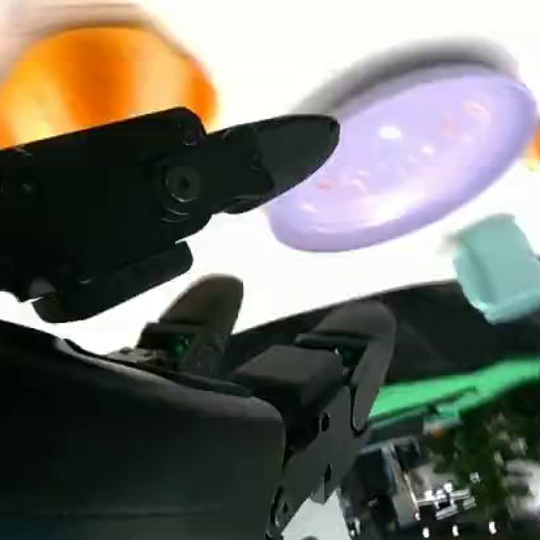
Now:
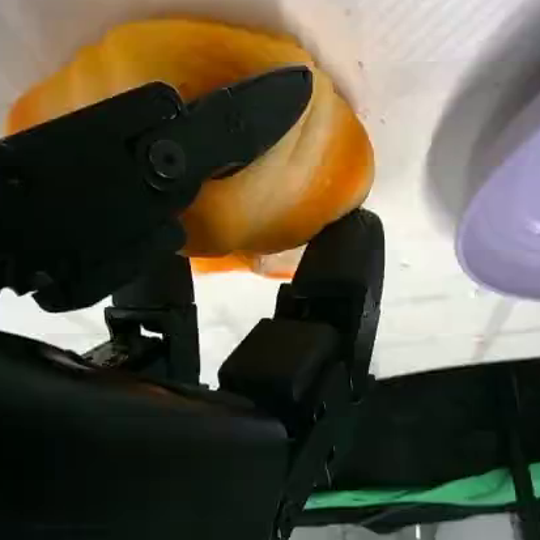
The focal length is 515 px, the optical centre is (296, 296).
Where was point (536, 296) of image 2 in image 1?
[314, 250]
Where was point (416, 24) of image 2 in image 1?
[238, 113]
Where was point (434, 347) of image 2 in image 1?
[257, 305]
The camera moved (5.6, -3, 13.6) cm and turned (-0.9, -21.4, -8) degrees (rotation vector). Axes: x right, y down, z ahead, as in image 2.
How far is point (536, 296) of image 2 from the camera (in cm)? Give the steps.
In image 1: (314, 250)
Lens distortion: small
Without the rotation = (314, 250) rotated by (0.9, 21.4, 8) degrees = (526, 255)
Disparity in y = 255 - 296 = -41 px
Pixels from centre = 255 - 296 = -41 px
Depth = (focal length × move down - pixels from centre × move ahead) / disparity = (515 × (-3) - (-41) × 13.6) / (-41) = (-1545 - (-557.6)) / (-41) = -987.4 / (-41) = 24.1 cm
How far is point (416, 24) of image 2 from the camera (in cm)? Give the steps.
In image 1: (238, 113)
Lens distortion: small
Without the rotation = (238, 113) rotated by (0.9, 21.4, 8) degrees = (462, 104)
Disparity in y = 104 - 24 = 80 px
Pixels from centre = 104 - 296 = -192 px
Depth = (focal length × move down - pixels from centre × move ahead) / disparity = (515 × (-3) - (-192) × 13.6) / 80 = (-1545 - (-2611.2)) / 80 = 1066.2 / 80 = 13.3 cm
